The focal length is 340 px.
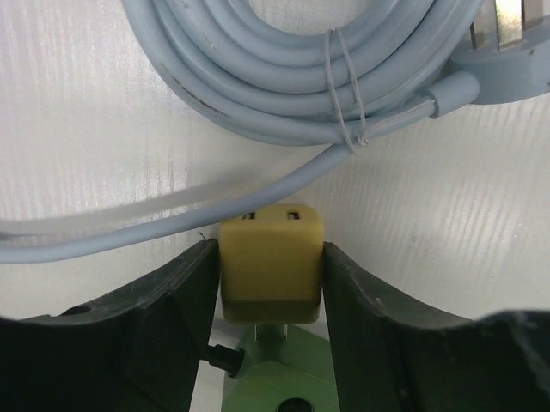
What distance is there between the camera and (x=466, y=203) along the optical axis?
15.2 cm

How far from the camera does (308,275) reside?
0.131 meters

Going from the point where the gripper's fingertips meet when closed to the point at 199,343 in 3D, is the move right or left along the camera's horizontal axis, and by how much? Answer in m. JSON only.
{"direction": "left", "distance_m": 0.022}

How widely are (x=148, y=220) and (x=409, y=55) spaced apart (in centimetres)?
12.1

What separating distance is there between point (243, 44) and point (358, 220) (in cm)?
9.1

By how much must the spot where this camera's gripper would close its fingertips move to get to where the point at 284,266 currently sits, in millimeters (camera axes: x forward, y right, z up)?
(-20, 7, -6)

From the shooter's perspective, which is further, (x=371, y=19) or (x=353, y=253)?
(x=353, y=253)

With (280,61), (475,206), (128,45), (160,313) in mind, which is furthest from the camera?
(475,206)

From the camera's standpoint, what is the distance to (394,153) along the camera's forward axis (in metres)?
0.143

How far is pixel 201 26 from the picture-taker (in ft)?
0.298

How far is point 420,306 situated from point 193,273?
6.5 cm

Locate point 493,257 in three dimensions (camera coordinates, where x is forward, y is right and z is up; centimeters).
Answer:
(16.2, 10.4, -2.4)

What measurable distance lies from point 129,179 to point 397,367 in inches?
5.08

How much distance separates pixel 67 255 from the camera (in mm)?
141

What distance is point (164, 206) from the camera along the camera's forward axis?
149 millimetres

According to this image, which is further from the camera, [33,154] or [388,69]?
[33,154]

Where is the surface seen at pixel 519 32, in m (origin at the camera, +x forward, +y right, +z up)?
(0.103, 0.074, 0.055)

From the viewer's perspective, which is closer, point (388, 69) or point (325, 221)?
point (388, 69)

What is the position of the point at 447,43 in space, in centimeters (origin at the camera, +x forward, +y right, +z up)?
(9.9, 5.0, 5.0)

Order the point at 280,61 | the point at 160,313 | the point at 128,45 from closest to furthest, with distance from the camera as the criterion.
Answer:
the point at 160,313
the point at 280,61
the point at 128,45

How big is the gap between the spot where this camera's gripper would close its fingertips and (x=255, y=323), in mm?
33

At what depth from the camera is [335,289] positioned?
0.106 m

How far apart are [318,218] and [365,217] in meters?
0.032

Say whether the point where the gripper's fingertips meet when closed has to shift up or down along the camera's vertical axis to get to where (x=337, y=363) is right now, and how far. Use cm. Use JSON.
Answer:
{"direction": "down", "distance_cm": 2.9}

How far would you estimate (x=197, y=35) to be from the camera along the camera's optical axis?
92 mm

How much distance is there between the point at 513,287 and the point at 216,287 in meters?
0.147

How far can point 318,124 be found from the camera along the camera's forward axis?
10.9 centimetres
